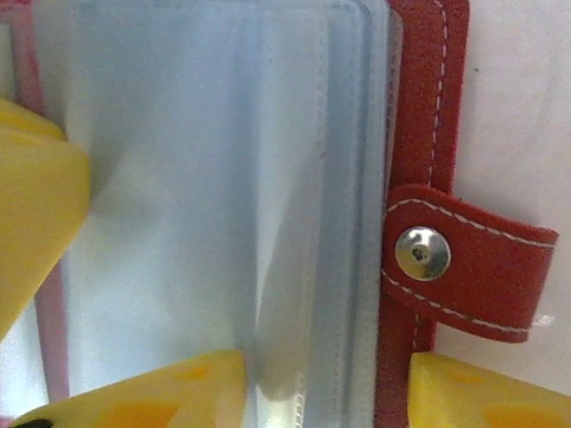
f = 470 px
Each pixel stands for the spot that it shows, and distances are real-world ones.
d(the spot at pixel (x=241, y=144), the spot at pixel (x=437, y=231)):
4 cm
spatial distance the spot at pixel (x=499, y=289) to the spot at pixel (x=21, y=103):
10 cm
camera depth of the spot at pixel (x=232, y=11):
8 cm
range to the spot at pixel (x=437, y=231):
8 cm
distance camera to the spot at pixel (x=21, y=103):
10 cm
